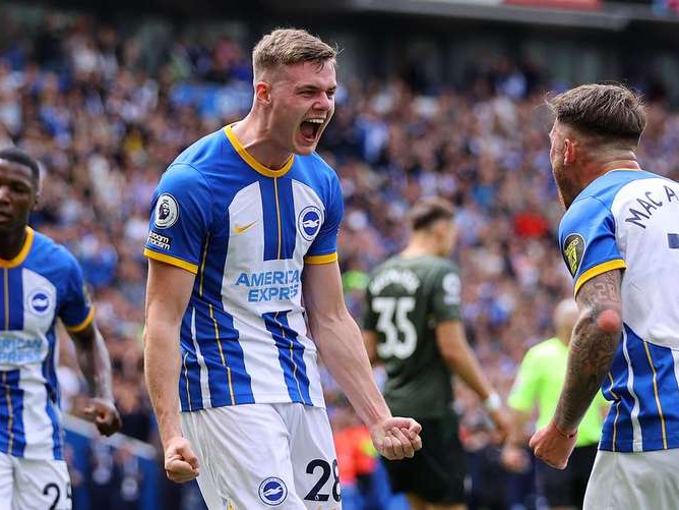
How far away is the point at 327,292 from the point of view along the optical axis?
10.8 m

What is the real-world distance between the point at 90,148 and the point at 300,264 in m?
28.1

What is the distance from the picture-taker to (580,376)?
28.7 ft

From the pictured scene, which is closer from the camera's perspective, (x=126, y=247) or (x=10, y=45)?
(x=126, y=247)

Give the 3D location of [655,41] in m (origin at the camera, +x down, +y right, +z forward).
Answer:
(-5.28, 7.81, 65.16)

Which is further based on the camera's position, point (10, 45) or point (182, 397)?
point (10, 45)

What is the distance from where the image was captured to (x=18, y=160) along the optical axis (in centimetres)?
1356

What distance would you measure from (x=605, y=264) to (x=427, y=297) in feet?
28.5

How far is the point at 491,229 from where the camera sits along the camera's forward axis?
155ft

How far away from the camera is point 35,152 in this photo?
116 feet

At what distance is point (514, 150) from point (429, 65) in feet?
23.4

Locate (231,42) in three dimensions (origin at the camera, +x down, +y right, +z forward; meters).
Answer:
(-4.09, -2.08, 50.75)

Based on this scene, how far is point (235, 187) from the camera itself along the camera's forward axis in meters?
10.1

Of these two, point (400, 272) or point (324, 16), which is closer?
point (400, 272)

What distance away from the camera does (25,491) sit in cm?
1306

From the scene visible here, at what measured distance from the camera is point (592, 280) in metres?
8.80

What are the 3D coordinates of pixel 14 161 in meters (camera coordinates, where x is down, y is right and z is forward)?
(-0.48, -1.66, 13.52)

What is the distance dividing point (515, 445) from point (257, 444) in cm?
1168

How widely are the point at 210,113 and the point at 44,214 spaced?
11.4 m

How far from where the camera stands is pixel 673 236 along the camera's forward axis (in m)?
9.07

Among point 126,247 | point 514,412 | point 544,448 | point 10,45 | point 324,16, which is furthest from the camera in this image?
point 324,16

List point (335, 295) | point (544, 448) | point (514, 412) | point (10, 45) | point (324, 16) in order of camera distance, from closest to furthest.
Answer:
point (544, 448) → point (335, 295) → point (514, 412) → point (10, 45) → point (324, 16)

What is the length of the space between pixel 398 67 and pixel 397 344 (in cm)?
4096
